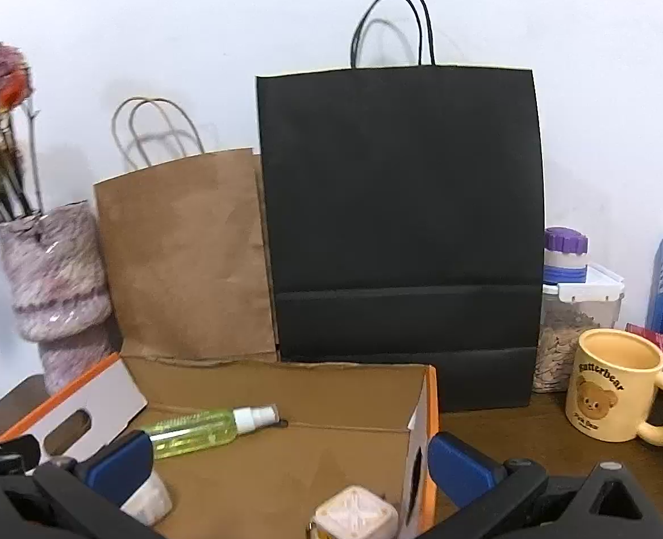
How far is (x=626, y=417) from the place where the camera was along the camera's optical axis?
29.8 centimetres

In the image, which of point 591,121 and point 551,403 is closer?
point 551,403

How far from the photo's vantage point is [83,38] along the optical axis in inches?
17.11

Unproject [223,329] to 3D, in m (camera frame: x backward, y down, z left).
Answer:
(-0.436, 0.063, 0.115)

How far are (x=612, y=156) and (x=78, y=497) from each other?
0.585 meters

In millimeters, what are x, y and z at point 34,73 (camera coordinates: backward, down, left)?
(-447, -303, 406)

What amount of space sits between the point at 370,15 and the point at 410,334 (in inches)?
13.96

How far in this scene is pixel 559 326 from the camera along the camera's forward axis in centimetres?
38.4

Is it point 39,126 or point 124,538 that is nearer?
point 124,538

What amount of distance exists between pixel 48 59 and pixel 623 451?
0.816 meters

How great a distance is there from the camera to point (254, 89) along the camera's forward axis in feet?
1.474

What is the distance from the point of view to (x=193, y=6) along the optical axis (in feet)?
1.390

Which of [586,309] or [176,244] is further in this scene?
[176,244]

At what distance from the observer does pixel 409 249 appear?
37.0 centimetres

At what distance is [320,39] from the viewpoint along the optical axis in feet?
1.411

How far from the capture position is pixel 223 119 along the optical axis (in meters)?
0.459

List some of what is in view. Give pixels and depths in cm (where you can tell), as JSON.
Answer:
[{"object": "white bottle", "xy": [146, 499]}, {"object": "bear mug", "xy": [618, 397], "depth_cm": 29.9}, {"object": "seed jar", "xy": [575, 317], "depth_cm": 37.6}, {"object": "spray bottle", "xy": [206, 431], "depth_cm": 34.8}, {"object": "pale cube", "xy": [354, 519], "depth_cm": 22.7}]

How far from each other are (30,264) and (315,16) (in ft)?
1.380
